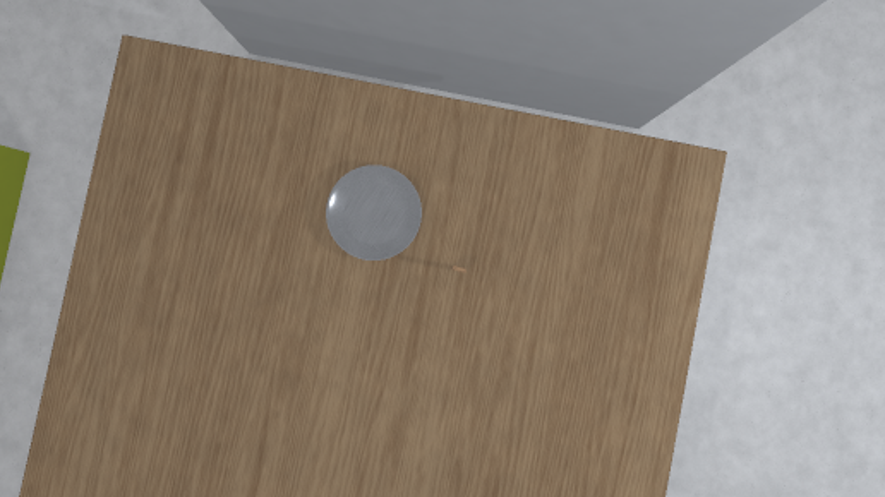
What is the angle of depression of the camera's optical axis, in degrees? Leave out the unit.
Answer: 89
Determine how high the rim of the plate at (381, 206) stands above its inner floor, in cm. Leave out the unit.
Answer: 1.8
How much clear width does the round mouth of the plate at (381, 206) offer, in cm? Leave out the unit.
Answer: 17.2
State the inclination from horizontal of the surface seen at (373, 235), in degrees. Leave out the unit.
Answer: 1
